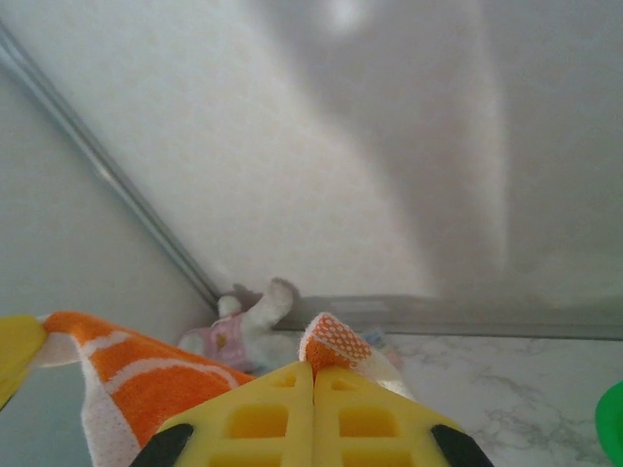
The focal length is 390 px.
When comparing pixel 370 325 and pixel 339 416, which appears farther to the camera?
pixel 370 325

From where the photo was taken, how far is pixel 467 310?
67.0 cm

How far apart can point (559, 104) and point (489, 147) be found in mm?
81

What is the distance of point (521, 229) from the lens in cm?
52.0

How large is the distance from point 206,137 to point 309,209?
20.1 cm

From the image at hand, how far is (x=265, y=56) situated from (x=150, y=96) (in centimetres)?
22.6

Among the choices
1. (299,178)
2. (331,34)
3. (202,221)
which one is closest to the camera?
(331,34)

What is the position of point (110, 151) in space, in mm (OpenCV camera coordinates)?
(-389, -158, 741)

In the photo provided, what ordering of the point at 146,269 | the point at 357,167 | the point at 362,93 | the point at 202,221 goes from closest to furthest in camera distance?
the point at 362,93
the point at 357,167
the point at 202,221
the point at 146,269

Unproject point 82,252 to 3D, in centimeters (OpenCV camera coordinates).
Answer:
(-43.8, 3.6, 72.8)

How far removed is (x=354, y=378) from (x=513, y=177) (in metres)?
0.470

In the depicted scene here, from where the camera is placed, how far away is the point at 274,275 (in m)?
0.811

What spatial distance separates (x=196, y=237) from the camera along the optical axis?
2.723ft

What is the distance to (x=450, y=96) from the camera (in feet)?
1.425

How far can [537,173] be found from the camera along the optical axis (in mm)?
460

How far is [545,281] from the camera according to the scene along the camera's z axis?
1.860 ft

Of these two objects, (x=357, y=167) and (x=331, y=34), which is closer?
(x=331, y=34)

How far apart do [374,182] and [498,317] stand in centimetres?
33.1

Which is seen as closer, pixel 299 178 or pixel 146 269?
pixel 299 178

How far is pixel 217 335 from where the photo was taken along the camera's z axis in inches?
32.69

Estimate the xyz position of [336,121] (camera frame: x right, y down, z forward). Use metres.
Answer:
(0.033, -0.147, 0.508)

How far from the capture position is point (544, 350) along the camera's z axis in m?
0.581

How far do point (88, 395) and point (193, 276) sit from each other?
77.1 centimetres
